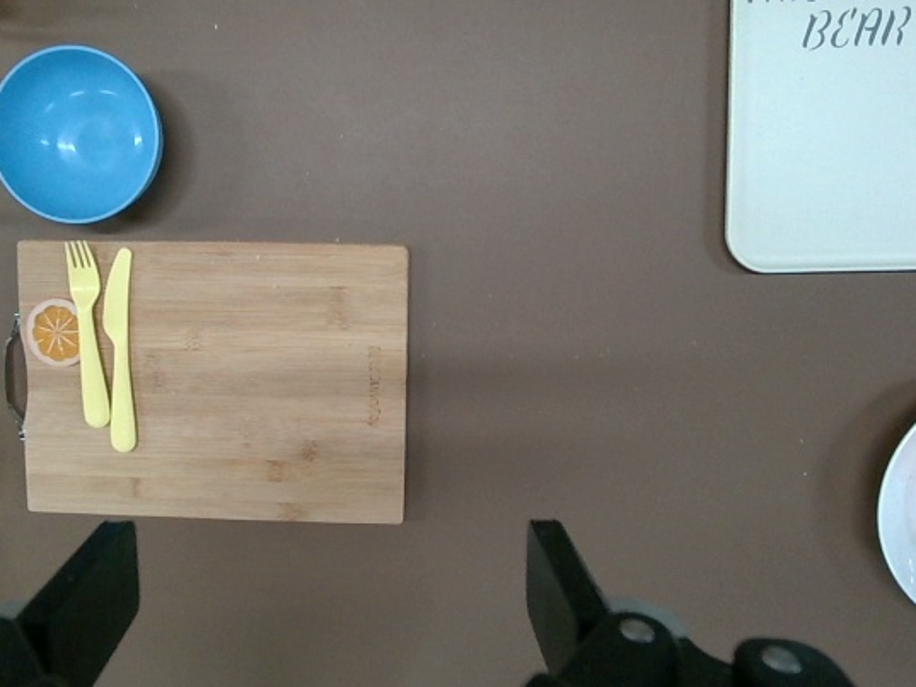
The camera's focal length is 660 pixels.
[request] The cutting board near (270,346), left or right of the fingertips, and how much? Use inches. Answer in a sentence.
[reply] The TCP must translate sideways to align with the cutting board near (270,346), by 3.1 inches to the left.
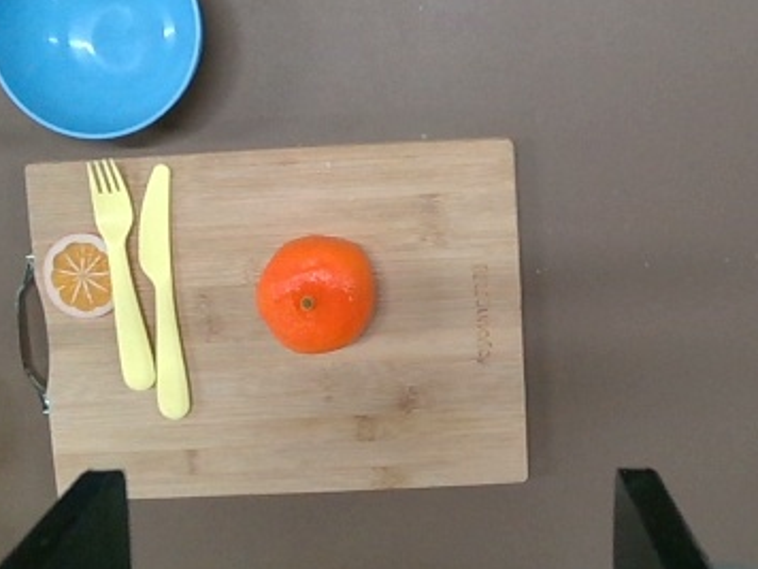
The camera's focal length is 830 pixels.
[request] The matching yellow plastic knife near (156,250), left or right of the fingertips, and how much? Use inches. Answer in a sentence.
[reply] The TCP must translate sideways to align with the matching yellow plastic knife near (156,250), by 6.8 inches to the left.
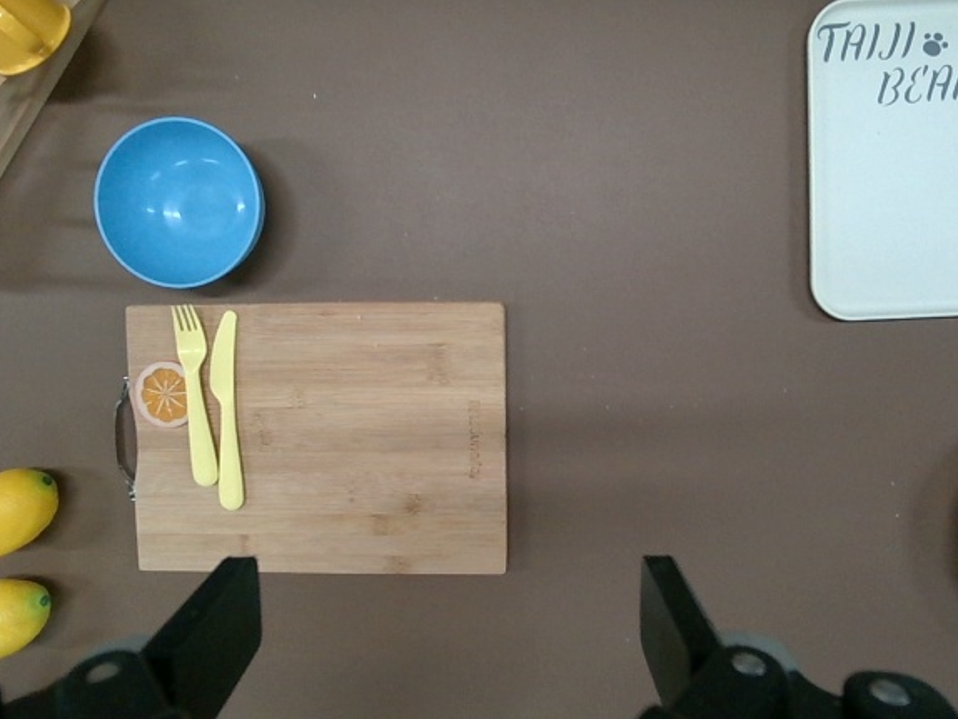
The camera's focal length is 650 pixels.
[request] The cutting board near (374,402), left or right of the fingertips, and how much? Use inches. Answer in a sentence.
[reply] The TCP must translate sideways to align with the cutting board near (374,402), by 3.6 inches to the left.
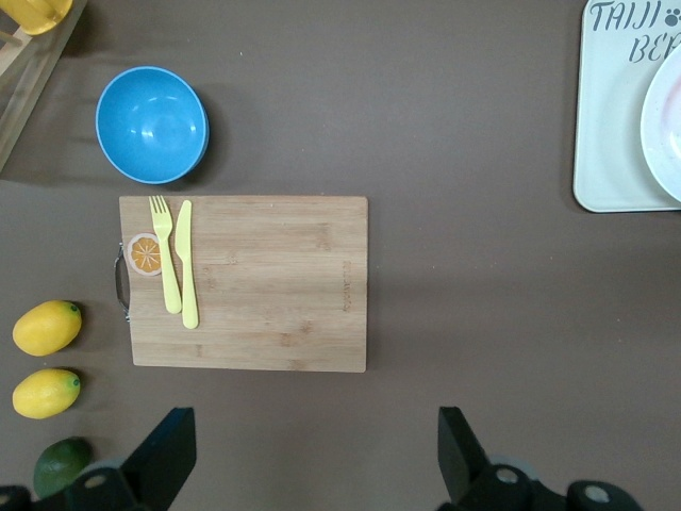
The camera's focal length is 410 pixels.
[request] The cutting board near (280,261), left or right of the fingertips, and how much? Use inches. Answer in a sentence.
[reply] The TCP must translate sideways to align with the cutting board near (280,261), by 2.9 inches to the left.
